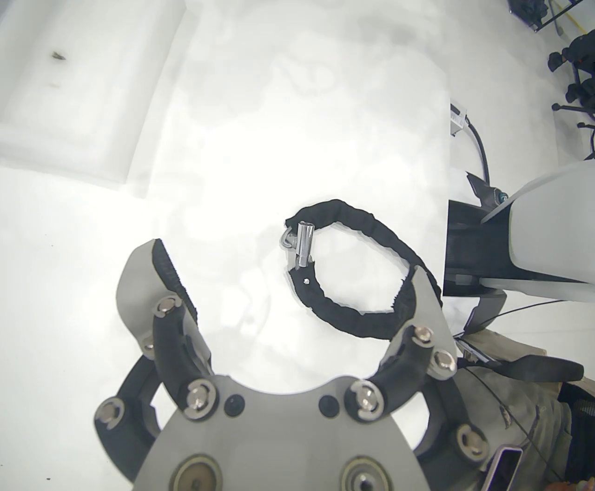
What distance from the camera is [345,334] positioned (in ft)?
0.984

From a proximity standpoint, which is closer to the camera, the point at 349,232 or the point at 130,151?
the point at 130,151

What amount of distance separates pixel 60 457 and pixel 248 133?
1.425 feet

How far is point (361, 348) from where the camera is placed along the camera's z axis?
30.4 cm

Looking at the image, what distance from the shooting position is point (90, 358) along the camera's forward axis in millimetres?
225

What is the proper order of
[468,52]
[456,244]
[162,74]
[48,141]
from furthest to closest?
[468,52]
[456,244]
[162,74]
[48,141]

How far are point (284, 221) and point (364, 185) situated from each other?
133mm

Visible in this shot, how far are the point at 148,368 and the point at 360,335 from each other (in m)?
0.265

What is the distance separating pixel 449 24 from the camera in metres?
1.270

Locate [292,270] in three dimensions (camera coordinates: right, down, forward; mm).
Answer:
(10, 26, 270)

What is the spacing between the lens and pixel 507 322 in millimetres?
1261

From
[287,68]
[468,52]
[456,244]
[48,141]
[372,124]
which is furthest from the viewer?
[468,52]

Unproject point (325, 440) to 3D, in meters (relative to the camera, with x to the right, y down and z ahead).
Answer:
(0.010, 0.046, 0.052)

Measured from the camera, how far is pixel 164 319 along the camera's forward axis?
3.04 inches

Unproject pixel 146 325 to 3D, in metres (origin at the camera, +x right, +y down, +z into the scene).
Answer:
(-0.052, 0.028, 0.081)

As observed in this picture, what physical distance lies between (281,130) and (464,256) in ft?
2.397

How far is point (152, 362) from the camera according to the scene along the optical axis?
82 millimetres

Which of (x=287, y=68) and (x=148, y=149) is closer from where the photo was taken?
(x=148, y=149)

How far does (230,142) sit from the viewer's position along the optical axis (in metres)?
0.275

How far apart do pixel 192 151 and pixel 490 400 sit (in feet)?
2.482

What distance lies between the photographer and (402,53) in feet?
1.133

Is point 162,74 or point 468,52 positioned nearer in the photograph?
point 162,74

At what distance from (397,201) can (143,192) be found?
1.118 ft
